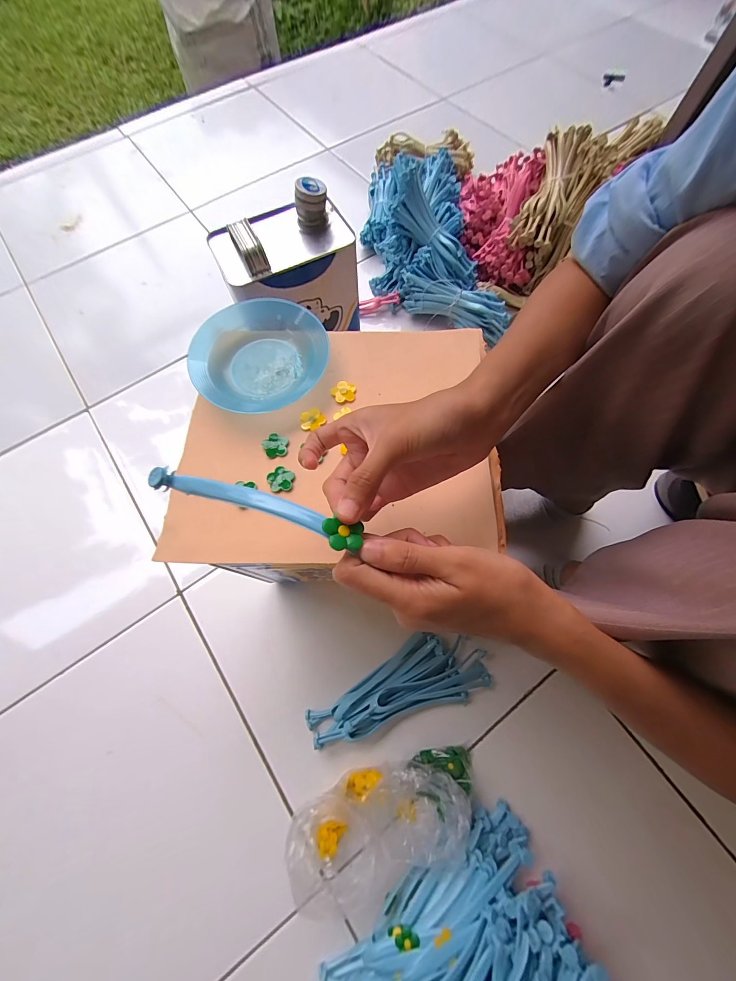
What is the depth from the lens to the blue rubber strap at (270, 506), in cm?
19.3
